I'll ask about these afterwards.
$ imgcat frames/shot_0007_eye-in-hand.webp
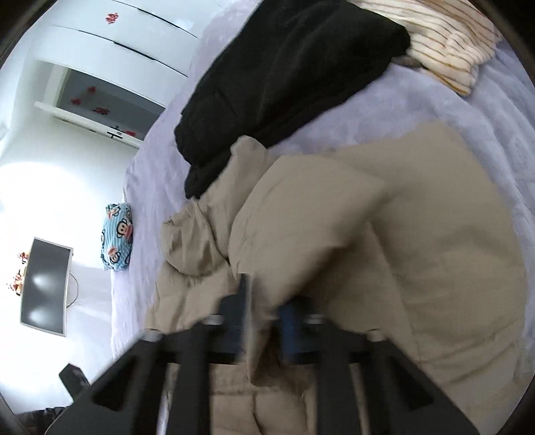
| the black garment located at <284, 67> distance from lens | 0.22 metres. |
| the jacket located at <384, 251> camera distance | 0.14 metres. |
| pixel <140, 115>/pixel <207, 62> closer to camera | Pixel <207, 62>. |
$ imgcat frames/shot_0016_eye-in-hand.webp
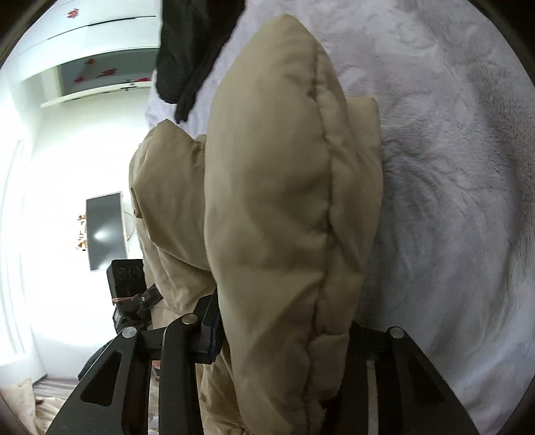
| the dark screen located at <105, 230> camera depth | 1.41 metres. |
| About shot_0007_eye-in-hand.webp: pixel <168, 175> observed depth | 0.53 metres. |
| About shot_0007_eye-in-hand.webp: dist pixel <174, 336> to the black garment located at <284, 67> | 0.31 metres. |
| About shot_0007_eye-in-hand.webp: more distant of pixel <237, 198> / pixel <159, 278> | Pixel <159, 278>. |
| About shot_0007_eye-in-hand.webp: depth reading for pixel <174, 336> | 0.07 metres. |
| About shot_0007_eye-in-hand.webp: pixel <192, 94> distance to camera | 0.33 metres. |
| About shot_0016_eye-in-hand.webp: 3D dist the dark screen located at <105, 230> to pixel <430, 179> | 1.98 metres. |
